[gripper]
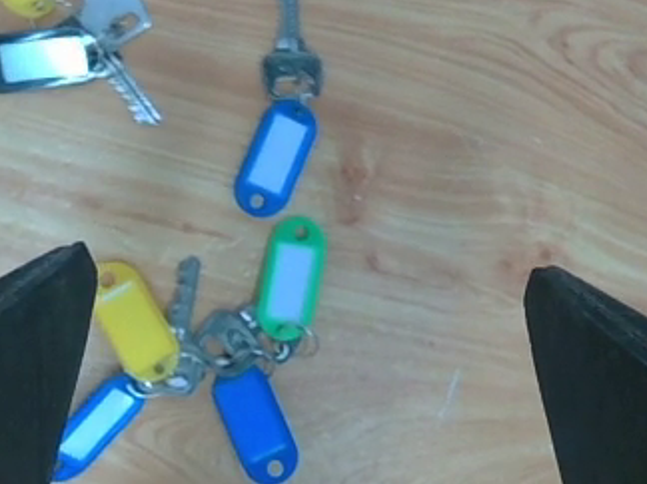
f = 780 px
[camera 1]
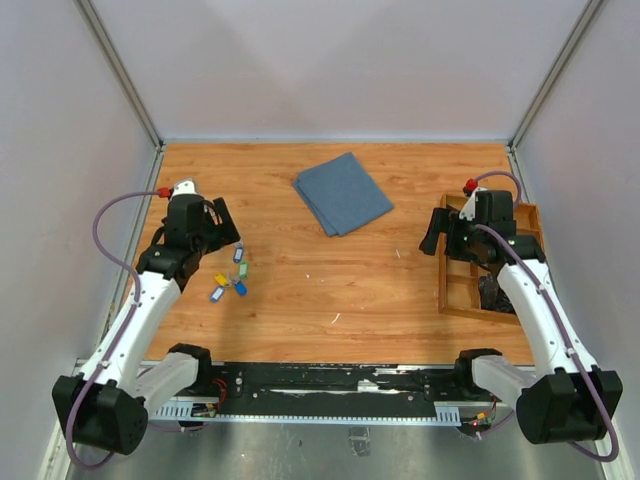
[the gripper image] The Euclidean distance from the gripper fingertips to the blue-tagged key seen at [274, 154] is 165 mm.
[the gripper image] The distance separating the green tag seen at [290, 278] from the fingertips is 161 mm.
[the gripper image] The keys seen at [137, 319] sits 163 mm from the gripper's fingertips.
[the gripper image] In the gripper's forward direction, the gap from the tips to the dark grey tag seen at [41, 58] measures 138 mm.
